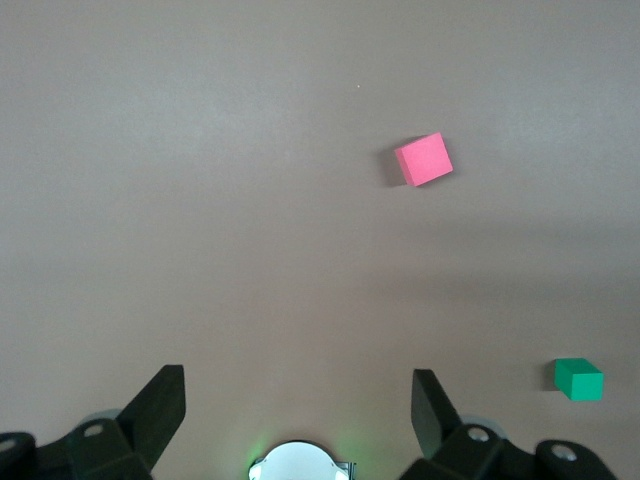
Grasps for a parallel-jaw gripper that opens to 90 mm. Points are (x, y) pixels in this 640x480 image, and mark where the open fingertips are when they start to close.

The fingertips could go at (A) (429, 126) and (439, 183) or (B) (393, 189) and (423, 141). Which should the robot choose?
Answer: A

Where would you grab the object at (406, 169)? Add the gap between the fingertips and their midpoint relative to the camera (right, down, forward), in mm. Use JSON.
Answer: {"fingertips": [[409, 136], [432, 183]], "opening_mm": 79, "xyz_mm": [148, -128, 588]}

